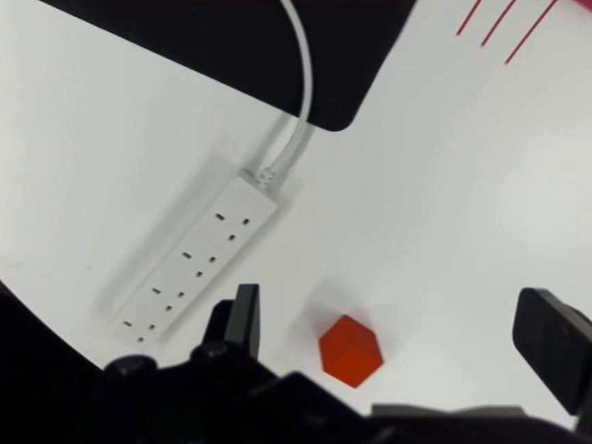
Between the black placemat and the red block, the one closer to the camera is the black placemat.
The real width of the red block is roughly 0.069 m.
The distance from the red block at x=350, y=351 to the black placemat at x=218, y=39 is 0.329 m.
